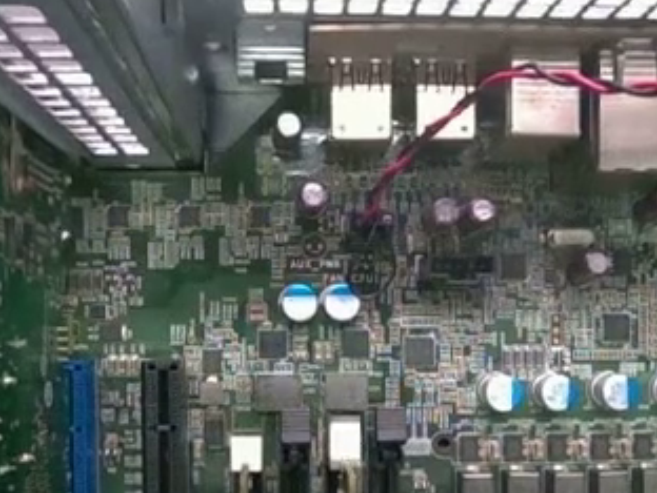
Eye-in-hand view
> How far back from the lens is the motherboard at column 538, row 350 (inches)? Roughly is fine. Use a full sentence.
From where the picture was taken, the motherboard at column 538, row 350 is about 8 inches away.
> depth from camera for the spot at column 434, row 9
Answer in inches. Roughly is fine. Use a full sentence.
Relative to the camera, the spot at column 434, row 9 sits at a depth of 6 inches.
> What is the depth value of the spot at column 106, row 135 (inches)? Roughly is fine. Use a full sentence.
The z-distance from the camera to the spot at column 106, row 135 is 6 inches.
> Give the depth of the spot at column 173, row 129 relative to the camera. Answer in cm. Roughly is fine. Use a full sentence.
Measured from the camera, the spot at column 173, row 129 is 16 centimeters away.
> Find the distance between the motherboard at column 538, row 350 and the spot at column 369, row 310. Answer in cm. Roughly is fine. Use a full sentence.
The Euclidean distance from the motherboard at column 538, row 350 to the spot at column 369, row 310 measures 4 centimeters.
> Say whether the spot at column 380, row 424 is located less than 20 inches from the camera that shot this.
Yes.
